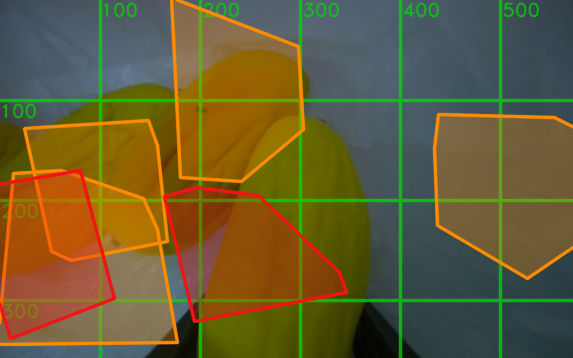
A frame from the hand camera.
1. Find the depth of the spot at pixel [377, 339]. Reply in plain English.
Approximately 6.7 cm.
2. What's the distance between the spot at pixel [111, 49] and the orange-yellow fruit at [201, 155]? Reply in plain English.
~18.7 cm
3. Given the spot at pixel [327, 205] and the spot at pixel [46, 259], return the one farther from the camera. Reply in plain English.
The spot at pixel [46, 259] sits farther back.
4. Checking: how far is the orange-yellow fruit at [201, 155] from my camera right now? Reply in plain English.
9.4 cm or so.
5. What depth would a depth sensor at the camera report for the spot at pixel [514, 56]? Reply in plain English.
Roughly 13.7 cm.
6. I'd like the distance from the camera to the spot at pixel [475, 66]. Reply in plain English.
It's about 13.8 cm away.
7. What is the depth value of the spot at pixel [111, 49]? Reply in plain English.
I'd say 18.7 cm.
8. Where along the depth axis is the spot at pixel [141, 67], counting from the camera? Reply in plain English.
17.3 cm from the camera.
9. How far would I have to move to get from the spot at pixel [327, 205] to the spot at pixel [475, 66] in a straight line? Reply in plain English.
Roughly 15.7 cm in a straight line.
